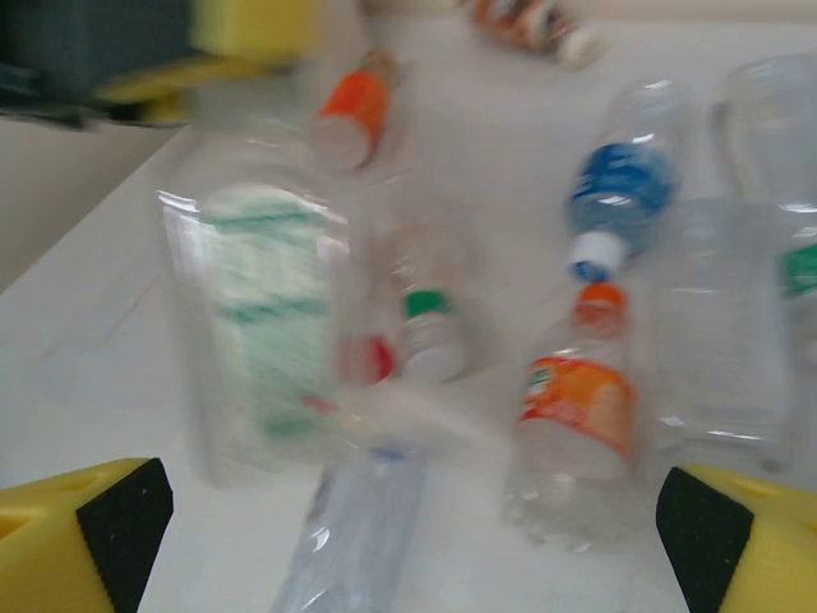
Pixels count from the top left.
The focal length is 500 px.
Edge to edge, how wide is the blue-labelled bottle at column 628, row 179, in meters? 0.061
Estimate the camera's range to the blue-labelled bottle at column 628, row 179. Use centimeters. 31.2
